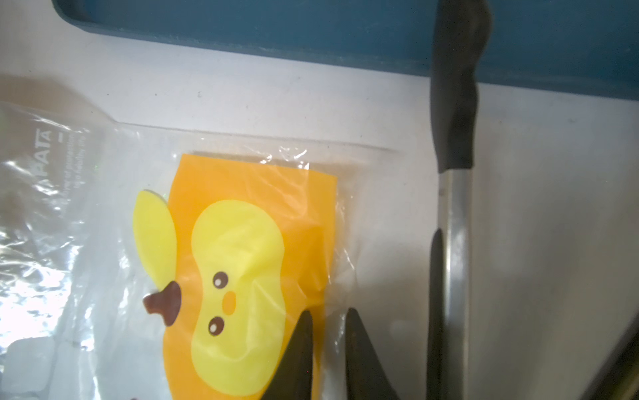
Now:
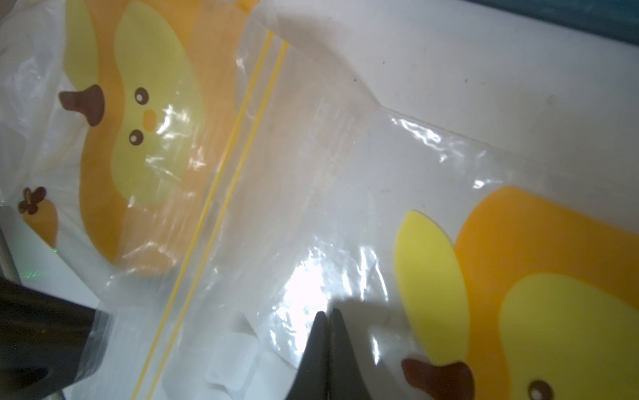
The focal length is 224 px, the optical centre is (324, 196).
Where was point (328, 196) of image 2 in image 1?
[79, 208]
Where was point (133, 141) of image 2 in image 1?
out of view
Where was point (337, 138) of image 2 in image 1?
[79, 163]
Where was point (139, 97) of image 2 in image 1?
out of view
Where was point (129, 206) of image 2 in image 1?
out of view
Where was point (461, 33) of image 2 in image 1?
[147, 68]
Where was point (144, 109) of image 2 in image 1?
out of view
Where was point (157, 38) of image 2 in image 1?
out of view
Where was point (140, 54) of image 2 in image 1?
out of view
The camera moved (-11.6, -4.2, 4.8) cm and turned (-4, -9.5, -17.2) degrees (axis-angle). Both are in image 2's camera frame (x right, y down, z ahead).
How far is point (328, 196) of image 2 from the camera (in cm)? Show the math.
Match in image 1: (79, 208)
Lens distortion: small
Corrected for the turn = (79, 208) rotated by (4, 9.5, 17.2) degrees = (155, 134)
Shift in x = 155 - 328 = -173 px
Pixels from centre = 155 - 324 = -169 px
Depth = (focal length · move right - pixels from centre · move ahead) / shift = (224 · (-11.6) - (-169) · 4.8) / (-173) = (-2598.4 - (-811.2)) / (-173) = -1787.2 / (-173) = 10.3 cm
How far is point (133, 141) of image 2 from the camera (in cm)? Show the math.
Match in image 1: out of view, so can't triangulate
Depth ≈ 13.2 cm
